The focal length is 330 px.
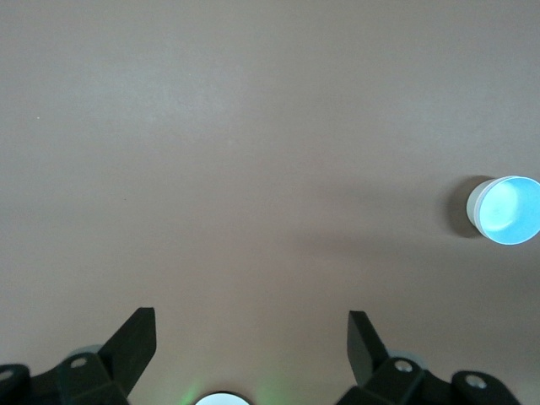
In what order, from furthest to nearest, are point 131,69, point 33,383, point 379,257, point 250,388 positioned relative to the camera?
point 250,388 → point 379,257 → point 131,69 → point 33,383

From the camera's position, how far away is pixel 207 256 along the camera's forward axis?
0.631 metres

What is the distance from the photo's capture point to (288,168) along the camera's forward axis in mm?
598

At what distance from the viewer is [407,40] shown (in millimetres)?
556

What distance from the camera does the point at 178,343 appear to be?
66.7 cm

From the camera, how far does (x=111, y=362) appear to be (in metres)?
0.115

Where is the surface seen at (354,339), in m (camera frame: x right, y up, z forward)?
(0.035, -0.057, 0.138)

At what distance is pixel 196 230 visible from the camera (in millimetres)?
622

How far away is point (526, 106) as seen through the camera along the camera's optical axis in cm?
57.4

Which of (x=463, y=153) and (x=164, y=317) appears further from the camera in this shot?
(x=164, y=317)

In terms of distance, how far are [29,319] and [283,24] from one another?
751 mm

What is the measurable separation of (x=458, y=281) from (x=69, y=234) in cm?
75.9

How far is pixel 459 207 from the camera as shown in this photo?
23.87 inches

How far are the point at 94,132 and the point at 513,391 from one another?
970 mm

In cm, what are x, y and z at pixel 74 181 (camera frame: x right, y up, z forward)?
(-37.0, 4.5, 60.7)

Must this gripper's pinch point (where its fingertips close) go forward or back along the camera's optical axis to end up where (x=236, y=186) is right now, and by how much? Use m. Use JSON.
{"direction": "forward", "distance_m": 0.441}

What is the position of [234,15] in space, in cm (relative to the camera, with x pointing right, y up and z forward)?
(-6.5, 32.3, 55.1)

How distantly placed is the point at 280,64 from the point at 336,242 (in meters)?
0.337

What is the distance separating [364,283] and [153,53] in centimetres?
57.3

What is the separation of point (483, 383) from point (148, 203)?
59.9cm

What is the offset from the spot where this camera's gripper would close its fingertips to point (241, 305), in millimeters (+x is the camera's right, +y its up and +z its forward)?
(-51, -134, 484)

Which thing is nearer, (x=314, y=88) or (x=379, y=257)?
(x=314, y=88)

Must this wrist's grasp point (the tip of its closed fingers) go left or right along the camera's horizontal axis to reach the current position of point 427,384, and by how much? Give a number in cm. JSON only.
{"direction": "right", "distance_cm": 5.9}

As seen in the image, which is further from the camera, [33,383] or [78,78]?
[78,78]

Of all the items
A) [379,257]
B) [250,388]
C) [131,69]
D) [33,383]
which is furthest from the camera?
[250,388]

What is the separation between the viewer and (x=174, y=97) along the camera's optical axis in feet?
1.892

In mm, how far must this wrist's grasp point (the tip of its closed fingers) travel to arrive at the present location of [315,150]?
466
